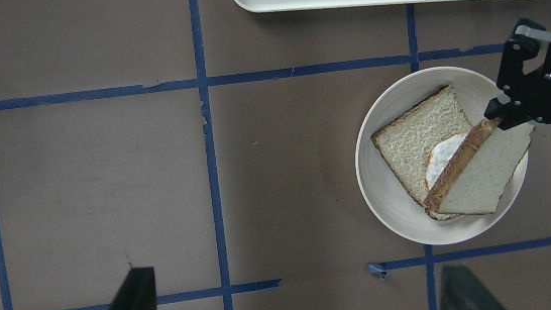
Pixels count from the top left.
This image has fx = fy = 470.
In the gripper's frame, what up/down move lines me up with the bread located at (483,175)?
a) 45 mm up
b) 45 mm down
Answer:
b
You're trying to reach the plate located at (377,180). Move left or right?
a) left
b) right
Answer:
b
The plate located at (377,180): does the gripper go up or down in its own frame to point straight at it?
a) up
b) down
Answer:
b
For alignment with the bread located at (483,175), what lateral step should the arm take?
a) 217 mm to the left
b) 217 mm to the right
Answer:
b
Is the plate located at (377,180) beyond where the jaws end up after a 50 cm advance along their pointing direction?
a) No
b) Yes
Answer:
a
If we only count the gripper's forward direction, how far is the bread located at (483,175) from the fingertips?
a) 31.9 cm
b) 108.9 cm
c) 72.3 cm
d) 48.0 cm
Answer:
a
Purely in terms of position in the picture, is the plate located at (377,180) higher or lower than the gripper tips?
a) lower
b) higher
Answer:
b
